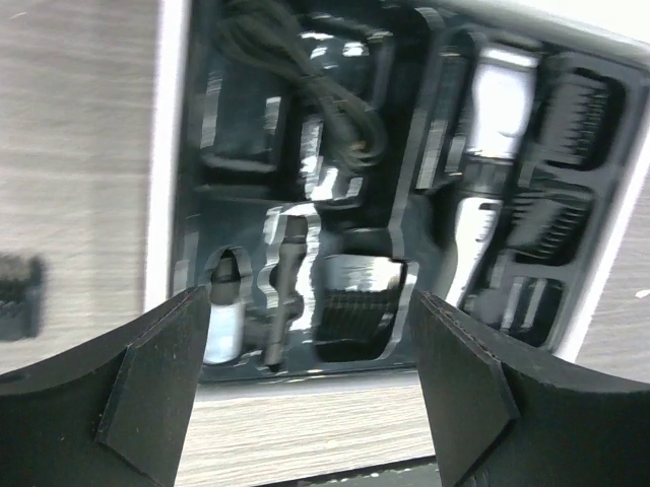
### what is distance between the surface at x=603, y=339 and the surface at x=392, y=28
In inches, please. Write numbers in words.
fourteen inches

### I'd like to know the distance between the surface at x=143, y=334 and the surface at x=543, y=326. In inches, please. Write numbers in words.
eleven inches

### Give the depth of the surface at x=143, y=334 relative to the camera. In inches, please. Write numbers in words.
four inches

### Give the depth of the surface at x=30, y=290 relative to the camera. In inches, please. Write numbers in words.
eight inches

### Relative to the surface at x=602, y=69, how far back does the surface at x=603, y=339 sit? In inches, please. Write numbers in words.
seven inches

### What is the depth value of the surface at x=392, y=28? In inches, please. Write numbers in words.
eight inches

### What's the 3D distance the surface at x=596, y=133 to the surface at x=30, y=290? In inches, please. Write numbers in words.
thirteen inches

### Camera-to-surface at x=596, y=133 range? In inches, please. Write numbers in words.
ten inches

